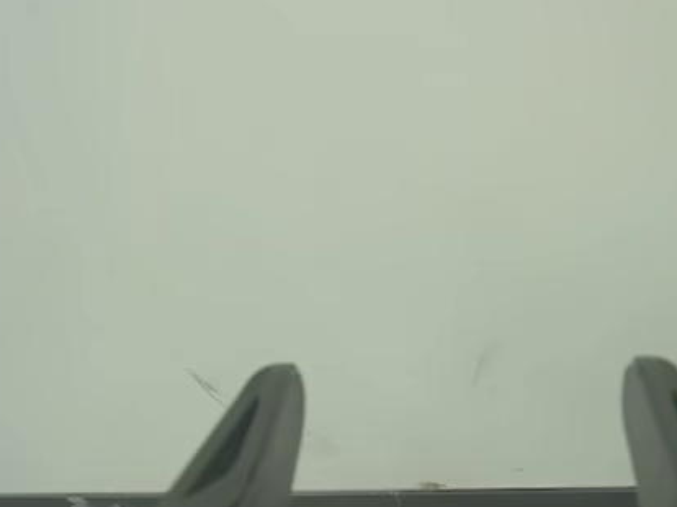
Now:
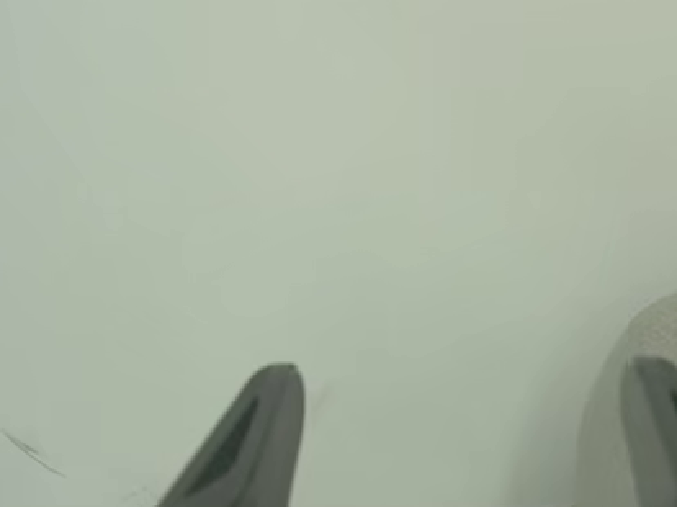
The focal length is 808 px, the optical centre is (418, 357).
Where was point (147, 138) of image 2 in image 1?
[344, 97]
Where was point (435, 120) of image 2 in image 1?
[629, 79]
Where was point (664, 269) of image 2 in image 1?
out of view
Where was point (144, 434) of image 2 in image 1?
[318, 384]
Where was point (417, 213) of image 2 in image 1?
[602, 174]
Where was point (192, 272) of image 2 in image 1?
[376, 229]
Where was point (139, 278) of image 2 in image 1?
[326, 234]
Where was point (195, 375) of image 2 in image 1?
[370, 329]
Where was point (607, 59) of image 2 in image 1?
out of view
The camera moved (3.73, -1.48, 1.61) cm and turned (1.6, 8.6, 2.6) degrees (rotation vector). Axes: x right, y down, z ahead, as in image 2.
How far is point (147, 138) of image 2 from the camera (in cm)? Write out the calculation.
Match in image 1: (344, 97)
Lens distortion: small
With the camera's turn undone = (344, 97) rotated by (-1.6, -8.6, -2.6) degrees = (209, 122)
Shift in x = 209 - 147 = 62 px
Pixels from centre = 209 - 418 = -209 px
Depth = (focal length * move right - pixels from centre * move ahead) / shift = (808 * 3.73 - (-209) * 1.61) / 62 = (3013.84 - (-336.49)) / 62 = 3350.33 / 62 = 54.0 cm
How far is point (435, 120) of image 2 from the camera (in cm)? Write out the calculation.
Match in image 1: (629, 79)
Lens distortion: small
With the camera's turn undone = (629, 79) rotated by (-1.6, -8.6, -2.6) degrees = (490, 105)
Shift in x = 490 - 435 = 55 px
Pixels from centre = 490 - 418 = 72 px
Depth = (focal length * move right - pixels from centre * move ahead) / shift = (808 * 3.73 - 72 * 1.61) / 55 = (3013.84 - 115.92) / 55 = 2897.92 / 55 = 52.7 cm
